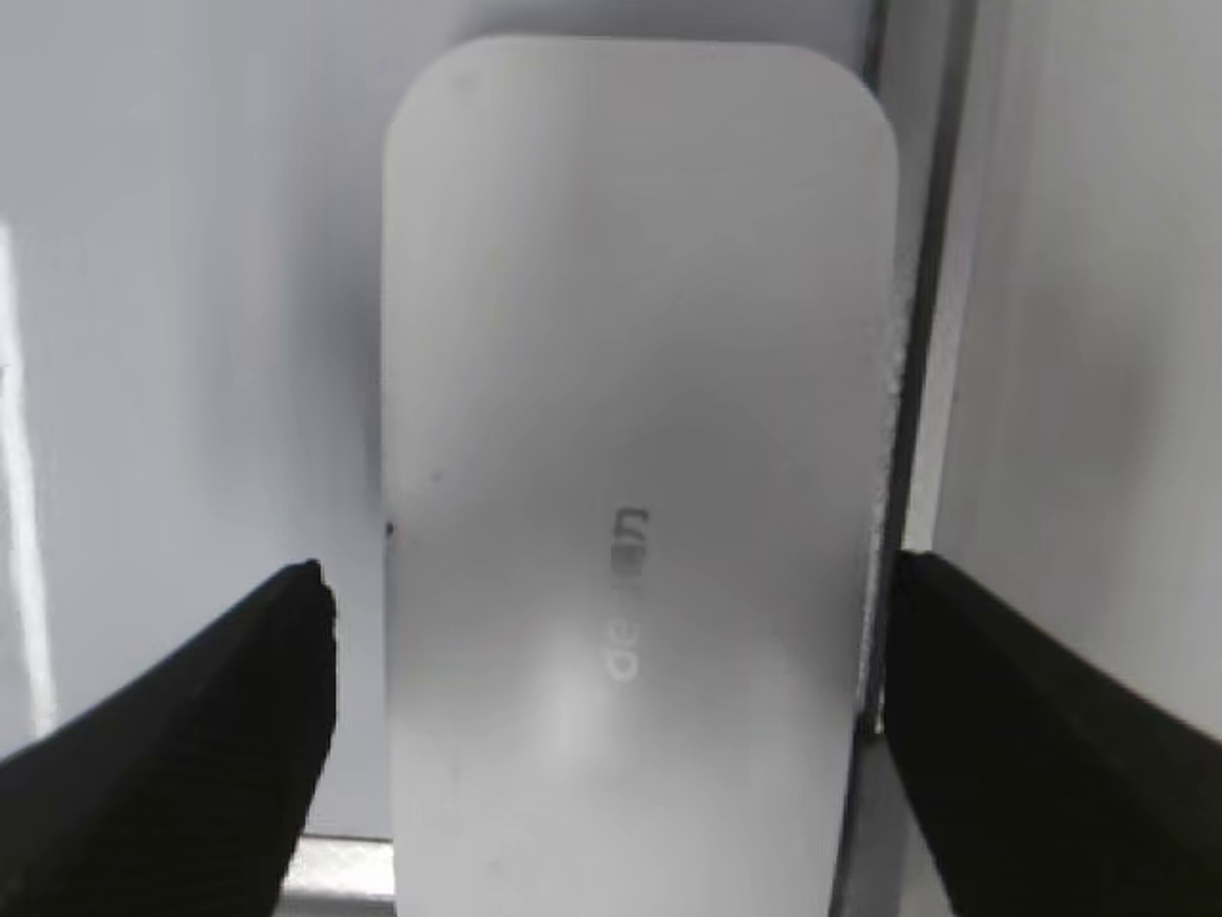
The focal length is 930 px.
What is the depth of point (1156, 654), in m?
0.159
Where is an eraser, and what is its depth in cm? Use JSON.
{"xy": [638, 495], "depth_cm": 11.8}
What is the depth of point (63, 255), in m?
0.144
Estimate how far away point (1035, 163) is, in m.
0.143
